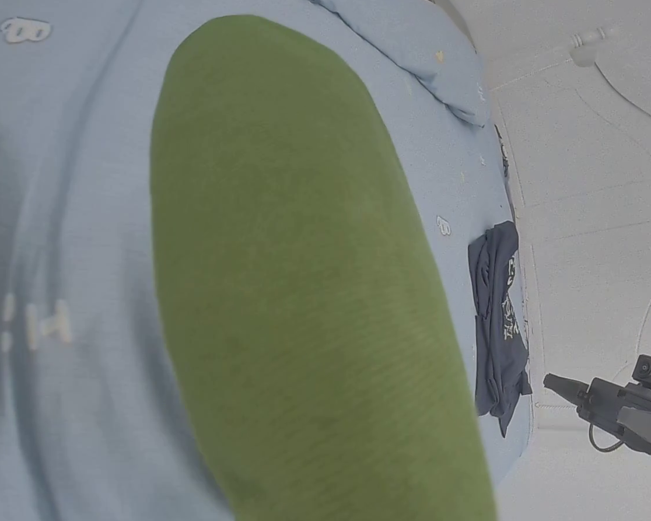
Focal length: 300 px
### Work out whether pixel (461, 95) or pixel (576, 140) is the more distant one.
It would be pixel (576, 140).

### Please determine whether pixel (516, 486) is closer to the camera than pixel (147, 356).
nope

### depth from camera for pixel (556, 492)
23.8 inches or so.

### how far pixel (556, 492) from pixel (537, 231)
~34.5 inches

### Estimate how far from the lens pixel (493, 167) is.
Close to 33.9 inches.

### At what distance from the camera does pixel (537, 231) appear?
That's 34.4 inches.

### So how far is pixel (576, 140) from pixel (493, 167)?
13.2 inches

